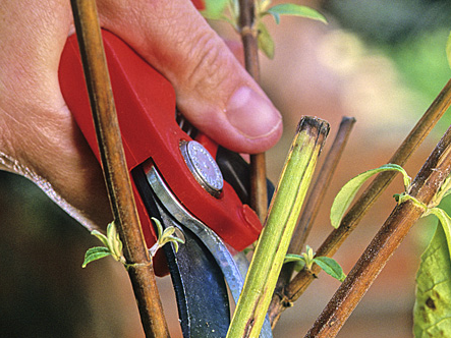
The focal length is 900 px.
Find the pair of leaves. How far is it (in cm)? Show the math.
Pixel: (117, 244)
Edges: (87, 250), (182, 234)
Apparent size = √((182 - 87)² + (250 - 234)²) = 96 px
True size ≈ 2.7 cm
Depth = focal length × true size / apparent size = 900 × 2.7 / 96 = 25.3 cm
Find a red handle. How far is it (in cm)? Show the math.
Pixel: (153, 137)
Edges: (69, 38), (244, 245)
Apparent size = √((244 - 69)² + (245 - 38)²) = 271 px
True size ≈ 9.2 cm
Depth = focal length × true size / apparent size = 900 × 9.2 / 271 = 30.6 cm
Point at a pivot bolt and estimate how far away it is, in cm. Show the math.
Pixel: (203, 166)
Edges: (184, 141), (220, 192)
Apparent size = √((220 - 184)² + (192 - 141)²) = 62 px
True size ≈ 2.1 cm
Depth = focal length × true size / apparent size = 900 × 2.1 / 62 = 30.5 cm
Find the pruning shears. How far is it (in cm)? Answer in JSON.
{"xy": [178, 198], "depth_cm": 29.5}
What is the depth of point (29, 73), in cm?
31.9
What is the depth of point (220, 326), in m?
0.267
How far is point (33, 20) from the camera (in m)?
0.311
